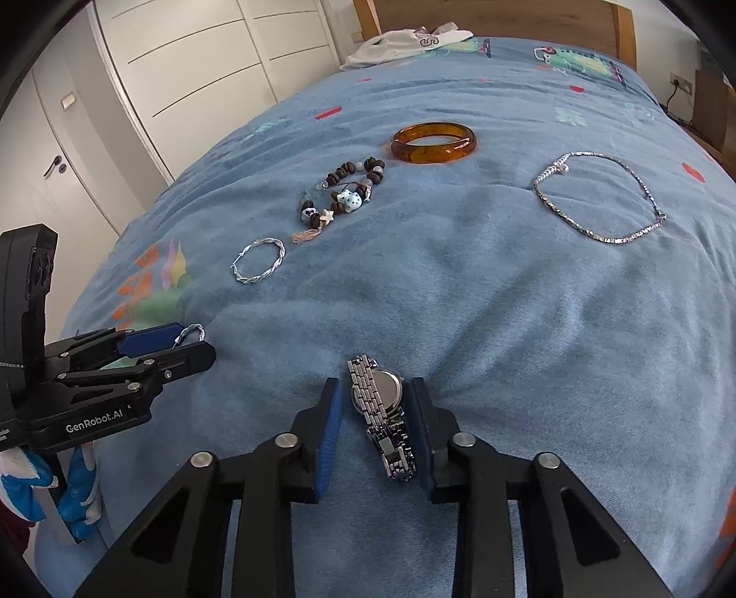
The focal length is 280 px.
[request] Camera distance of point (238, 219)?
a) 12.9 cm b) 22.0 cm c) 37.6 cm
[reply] b) 22.0 cm
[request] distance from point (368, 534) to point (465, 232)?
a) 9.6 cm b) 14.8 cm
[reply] b) 14.8 cm
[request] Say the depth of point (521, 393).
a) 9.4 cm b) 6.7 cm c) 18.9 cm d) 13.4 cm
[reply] a) 9.4 cm
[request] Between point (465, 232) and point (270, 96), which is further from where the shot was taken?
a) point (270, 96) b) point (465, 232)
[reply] a) point (270, 96)
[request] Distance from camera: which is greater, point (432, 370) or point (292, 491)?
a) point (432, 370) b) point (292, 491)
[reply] a) point (432, 370)
